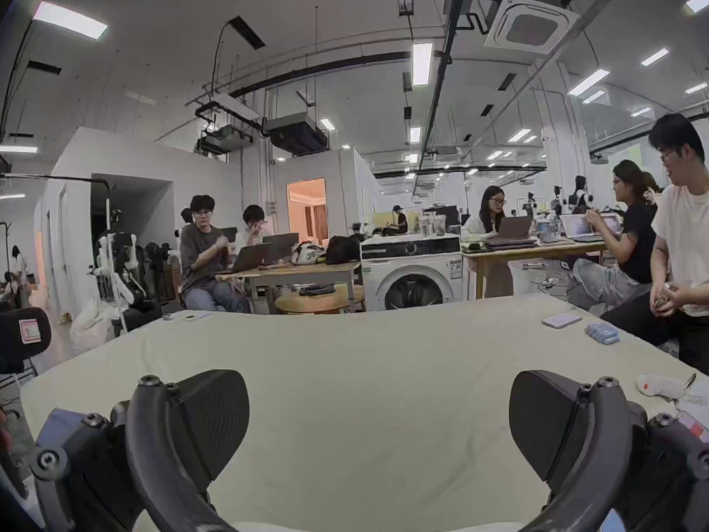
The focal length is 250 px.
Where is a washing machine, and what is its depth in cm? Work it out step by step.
Position in the image: (408, 271)
Endpoints: (362, 274), (462, 267)
Size in pixels = sqrt((462 - 362)^2 + (274 - 267)^2) = 100 px
Physical size ≈ 57.9 cm
Depth = focal length * physical size / size in pixels = 250 * 57.9 / 100 = 144.8 cm
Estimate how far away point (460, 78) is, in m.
5.770
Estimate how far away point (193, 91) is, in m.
4.379
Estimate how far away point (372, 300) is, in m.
1.460
